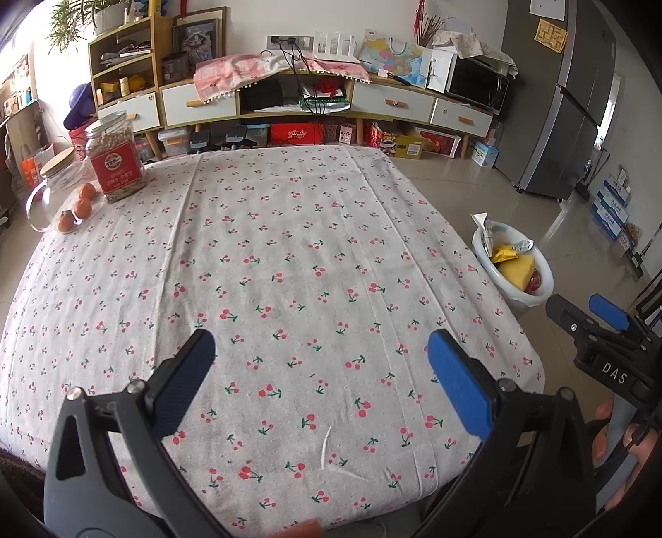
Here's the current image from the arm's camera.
- What's the distance from my viewpoint to point (327,100)?
- 41.8 in
- I want to know how far the cherry-print tablecloth at pixel (289,269) is from the camera.
- 11.1 in
- closer to camera: the red label at pixel (118,159) or the long cabinet at pixel (289,103)?
- The red label
- Guess how far point (401,241) is from the lens.
- 12.9 in
- Estimate the camera's range to point (240,354).
- 8.3 in
